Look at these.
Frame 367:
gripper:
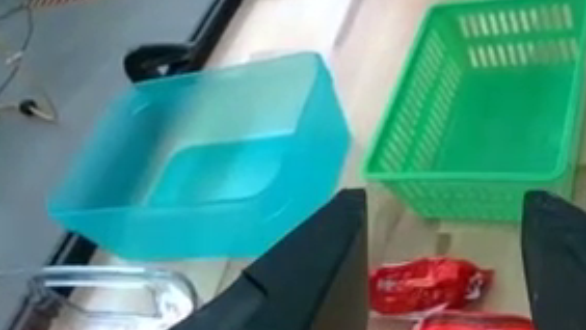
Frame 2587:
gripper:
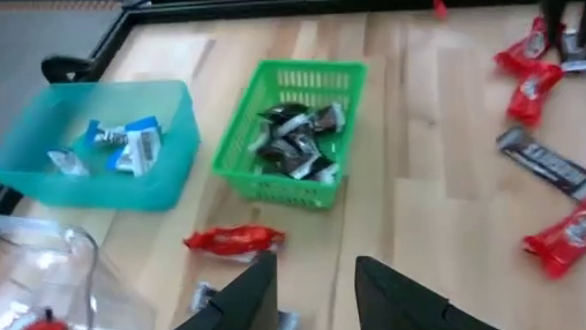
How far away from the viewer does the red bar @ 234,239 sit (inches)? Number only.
12.7
